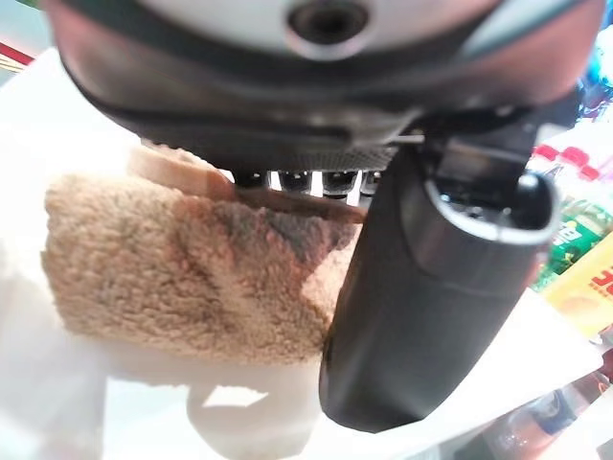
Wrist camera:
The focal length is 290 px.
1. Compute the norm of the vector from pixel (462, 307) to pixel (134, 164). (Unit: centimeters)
~11.4 cm
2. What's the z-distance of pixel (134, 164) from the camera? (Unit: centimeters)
I'd estimate 10.5 cm.
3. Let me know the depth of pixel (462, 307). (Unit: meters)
Close to 0.060 m.
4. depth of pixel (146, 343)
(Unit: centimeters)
That's 10.3 cm.
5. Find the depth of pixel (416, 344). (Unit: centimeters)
I'd say 6.9 cm.
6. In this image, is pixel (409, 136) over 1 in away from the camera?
Yes.
